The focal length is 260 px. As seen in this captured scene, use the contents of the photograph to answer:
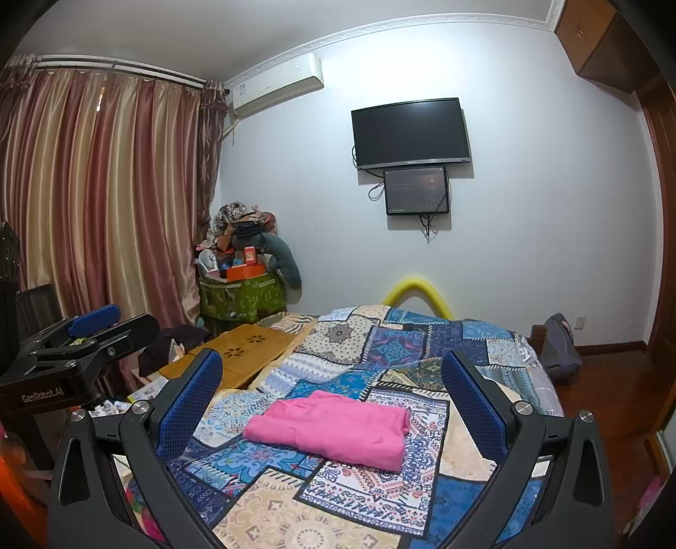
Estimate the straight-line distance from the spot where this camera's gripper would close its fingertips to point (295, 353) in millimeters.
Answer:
757

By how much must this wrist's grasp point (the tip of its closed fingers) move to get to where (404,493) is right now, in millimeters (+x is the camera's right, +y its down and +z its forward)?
(102, 256, 131)

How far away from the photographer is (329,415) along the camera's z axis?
431 millimetres

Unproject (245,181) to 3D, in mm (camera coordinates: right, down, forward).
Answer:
(-735, -867, 2094)

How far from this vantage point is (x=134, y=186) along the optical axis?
1.385 meters

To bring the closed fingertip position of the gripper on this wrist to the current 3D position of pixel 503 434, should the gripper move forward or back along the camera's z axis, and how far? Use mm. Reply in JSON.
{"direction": "back", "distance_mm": 68}

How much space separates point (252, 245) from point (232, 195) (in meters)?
0.722

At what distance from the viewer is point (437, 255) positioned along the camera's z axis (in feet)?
5.118

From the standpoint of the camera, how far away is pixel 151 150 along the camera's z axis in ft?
4.757

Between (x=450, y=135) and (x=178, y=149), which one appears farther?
(x=178, y=149)

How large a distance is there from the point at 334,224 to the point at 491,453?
1.817 metres

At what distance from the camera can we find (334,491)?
0.851 ft

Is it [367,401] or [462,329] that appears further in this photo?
[462,329]

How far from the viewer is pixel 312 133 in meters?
1.739

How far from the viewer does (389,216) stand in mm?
1646

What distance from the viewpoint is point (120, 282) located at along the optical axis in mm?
1290

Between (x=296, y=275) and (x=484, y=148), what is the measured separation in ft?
5.249

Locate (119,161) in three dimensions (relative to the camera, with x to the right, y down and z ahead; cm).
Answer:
(-145.8, -82.5, 122.8)

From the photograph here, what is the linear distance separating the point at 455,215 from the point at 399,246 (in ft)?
1.395

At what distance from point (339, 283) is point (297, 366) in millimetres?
1158

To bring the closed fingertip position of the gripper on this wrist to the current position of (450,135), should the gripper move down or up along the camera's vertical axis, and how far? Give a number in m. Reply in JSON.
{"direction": "up", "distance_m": 0.912}

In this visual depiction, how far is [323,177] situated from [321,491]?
183.1 centimetres

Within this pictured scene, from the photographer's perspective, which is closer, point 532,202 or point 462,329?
point 462,329

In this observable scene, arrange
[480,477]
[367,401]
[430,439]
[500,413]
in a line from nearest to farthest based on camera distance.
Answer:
[500,413], [480,477], [430,439], [367,401]

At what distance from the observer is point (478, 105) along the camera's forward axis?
1.197 metres

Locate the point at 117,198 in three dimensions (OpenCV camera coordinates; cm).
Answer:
(-142.4, -55.2, 126.1)

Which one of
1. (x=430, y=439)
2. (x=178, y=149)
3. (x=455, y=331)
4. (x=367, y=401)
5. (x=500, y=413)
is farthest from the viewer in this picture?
(x=178, y=149)
